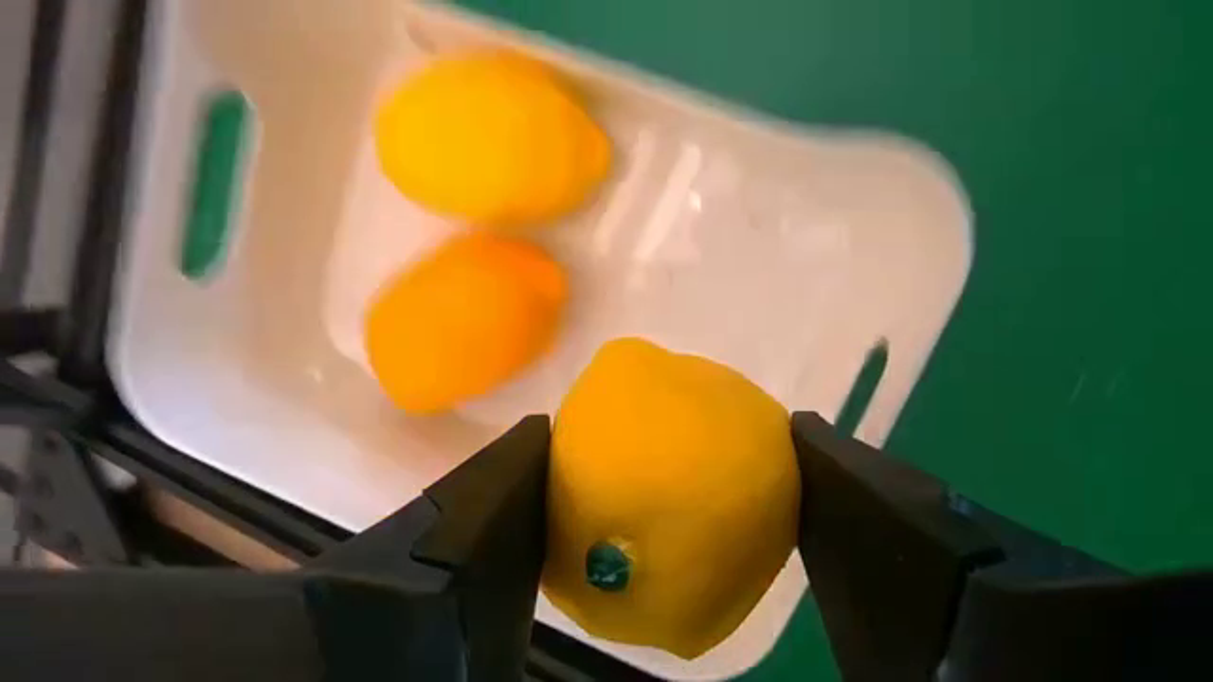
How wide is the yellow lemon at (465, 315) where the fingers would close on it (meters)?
0.045 meters.
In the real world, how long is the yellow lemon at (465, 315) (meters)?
0.066 meters.
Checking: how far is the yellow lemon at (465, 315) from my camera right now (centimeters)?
18.3 centimeters.
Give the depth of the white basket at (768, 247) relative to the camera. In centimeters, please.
20.8 centimeters.
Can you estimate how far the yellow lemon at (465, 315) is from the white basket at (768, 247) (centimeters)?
10.3 centimeters.
